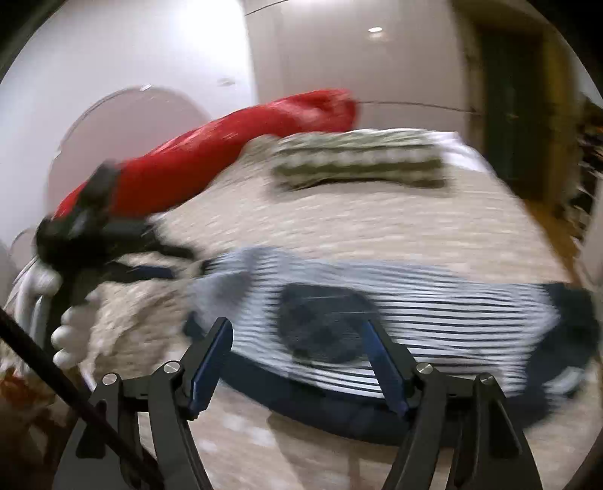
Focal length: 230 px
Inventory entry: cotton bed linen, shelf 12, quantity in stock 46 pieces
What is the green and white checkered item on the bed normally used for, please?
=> Resting the head on
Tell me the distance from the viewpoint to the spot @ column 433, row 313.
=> 17.2 centimetres.
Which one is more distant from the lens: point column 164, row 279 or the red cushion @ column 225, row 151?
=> The red cushion @ column 225, row 151.
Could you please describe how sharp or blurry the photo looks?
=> The photo looks soft and somewhat blurry, especially around the bed and the left side.
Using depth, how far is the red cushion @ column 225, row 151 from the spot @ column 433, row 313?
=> 66.7 centimetres.
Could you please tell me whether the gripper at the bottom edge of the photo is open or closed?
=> The gripper is open, with its two fingers spread apart.
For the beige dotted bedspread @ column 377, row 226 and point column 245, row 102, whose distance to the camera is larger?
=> Point column 245, row 102.
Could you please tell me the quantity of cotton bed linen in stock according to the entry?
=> The entry lists 46 pieces in stock.
